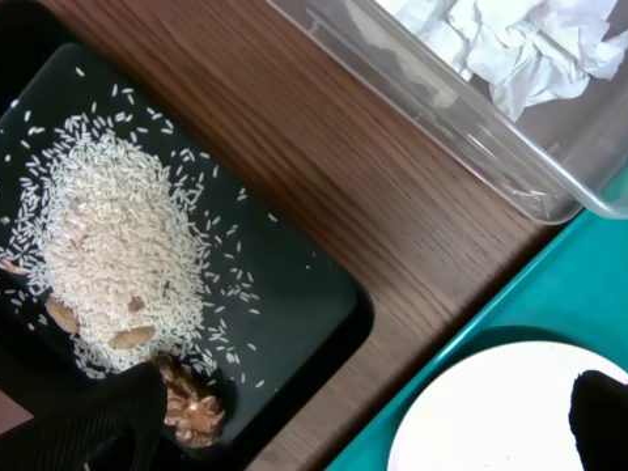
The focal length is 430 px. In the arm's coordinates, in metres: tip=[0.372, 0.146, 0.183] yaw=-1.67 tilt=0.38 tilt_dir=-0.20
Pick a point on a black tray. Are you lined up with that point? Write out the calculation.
Black tray: at (12, 60)
Where the gripper would land: (357, 265)
Gap right in the picture ≈ -0.206 m
Gap up in the picture ≈ 0.124 m
Picture right, in the arm's axes = (cos(yaw), sin(yaw)) = (cos(-1.67), sin(-1.67)) = (-0.099, -0.995)
Picture up, in the arm's axes = (-sin(yaw), cos(yaw)) = (0.995, -0.099)
Move = gap right · picture right + gap up · picture up = -0.206 · (-0.099, -0.995) + 0.124 · (0.995, -0.099) = (0.144, 0.193) m
Target = tip + move = (0.372, 0.146) + (0.144, 0.193) = (0.516, 0.339) m
Distance to move = √(0.144² + 0.193²) = 0.241 m
Lined up (within 0.02 m)? 0.241 ≥ 0.02, so no
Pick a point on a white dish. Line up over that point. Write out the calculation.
White dish: at (487, 419)
Where the gripper would land: (357, 265)
Gap right in the picture ≈ 0.090 m
Gap up in the picture ≈ -0.107 m
Picture right, in the arm's axes = (cos(yaw), sin(yaw)) = (cos(-1.67), sin(-1.67)) = (-0.099, -0.995)
Picture up, in the arm's axes = (-sin(yaw), cos(yaw)) = (0.995, -0.099)
Move = gap right · picture right + gap up · picture up = 0.090 · (-0.099, -0.995) + (-0.107) · (0.995, -0.099) = (-0.115, -0.079) m
Target = tip + move = (0.372, 0.146) + (-0.115, -0.079) = (0.257, 0.067) m
Distance to move = √((-0.115)² + (-0.079)²) = 0.140 m
Lined up already (within 0.02 m)? 0.140 ≥ 0.02, so no
